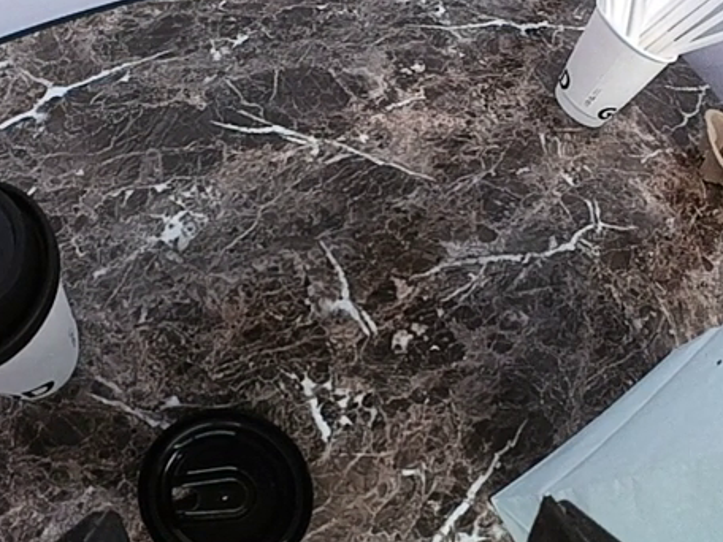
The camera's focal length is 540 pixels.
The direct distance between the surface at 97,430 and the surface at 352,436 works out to 14.5 centimeters.
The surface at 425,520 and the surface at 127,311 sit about 21.5 centimeters from each other.
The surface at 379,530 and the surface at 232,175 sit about 24.8 centimeters from each other.
